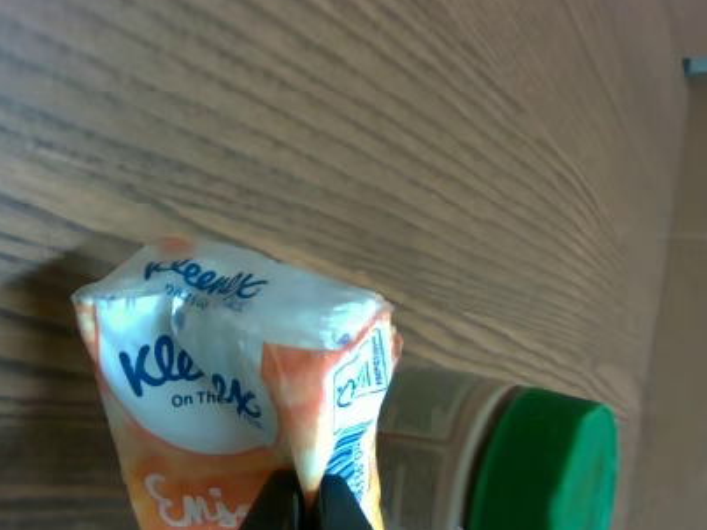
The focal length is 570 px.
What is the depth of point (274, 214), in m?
0.17
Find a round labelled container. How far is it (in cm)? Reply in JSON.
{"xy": [497, 450], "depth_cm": 15.0}
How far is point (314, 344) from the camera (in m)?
0.09
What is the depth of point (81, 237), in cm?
12.8
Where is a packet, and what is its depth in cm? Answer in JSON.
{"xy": [242, 348], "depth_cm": 9.3}
